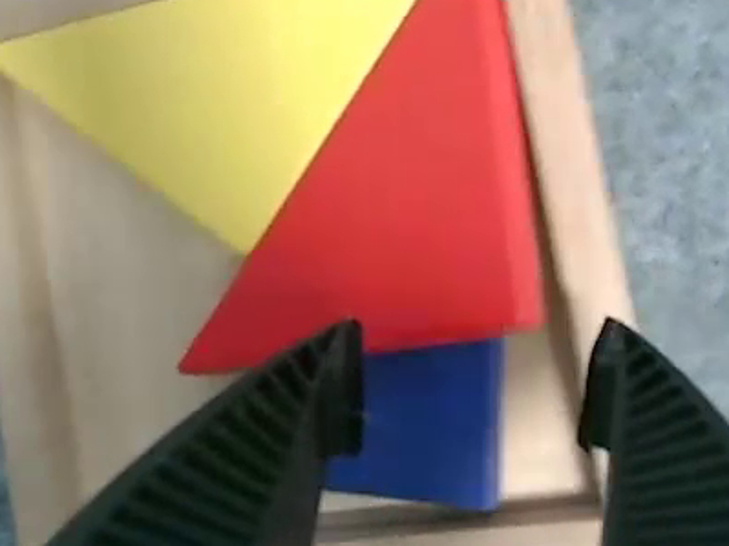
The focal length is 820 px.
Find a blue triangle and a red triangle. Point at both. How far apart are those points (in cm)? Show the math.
Blue triangle: pixel (432, 400), depth ≈ 14.0 cm
Red triangle: pixel (404, 232), depth ≈ 14.0 cm
Difference in the image plane ≈ 2.9 cm
Depth difference = 14.0 - 14.0 = 0.0 cm
Straight-line distance = sqrt(difference in the image plane^2 + depth difference^2) = sqrt(2.9^2 + 0.0^2) = 2.9 cm
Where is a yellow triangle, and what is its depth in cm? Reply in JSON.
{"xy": [212, 90], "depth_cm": 15.2}
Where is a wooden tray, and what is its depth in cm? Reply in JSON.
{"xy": [99, 282], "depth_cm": 16.3}
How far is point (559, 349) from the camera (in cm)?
14.2
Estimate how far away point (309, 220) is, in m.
0.15
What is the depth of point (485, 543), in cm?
13.9
